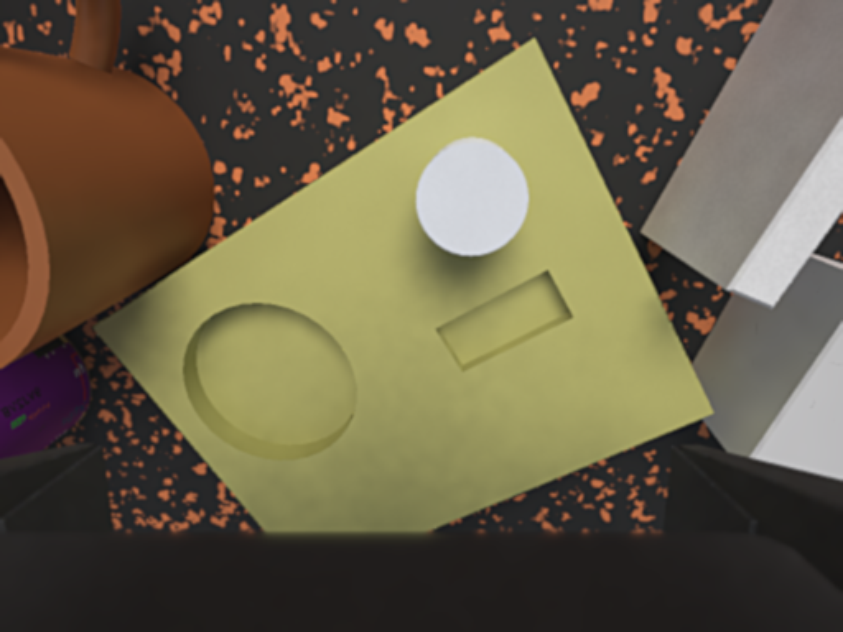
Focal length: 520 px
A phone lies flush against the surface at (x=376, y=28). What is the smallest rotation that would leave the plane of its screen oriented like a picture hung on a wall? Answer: 90°
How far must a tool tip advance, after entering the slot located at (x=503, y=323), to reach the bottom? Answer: 5 mm
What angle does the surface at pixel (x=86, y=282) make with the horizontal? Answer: 89°
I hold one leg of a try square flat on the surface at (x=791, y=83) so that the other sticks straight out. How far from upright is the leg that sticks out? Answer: 90°
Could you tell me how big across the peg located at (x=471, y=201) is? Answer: 24 mm
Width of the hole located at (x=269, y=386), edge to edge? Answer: 54 mm
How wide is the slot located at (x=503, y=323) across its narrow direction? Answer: 16 mm
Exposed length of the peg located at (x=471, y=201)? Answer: 25 mm
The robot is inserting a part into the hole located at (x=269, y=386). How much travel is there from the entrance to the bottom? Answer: 9 mm
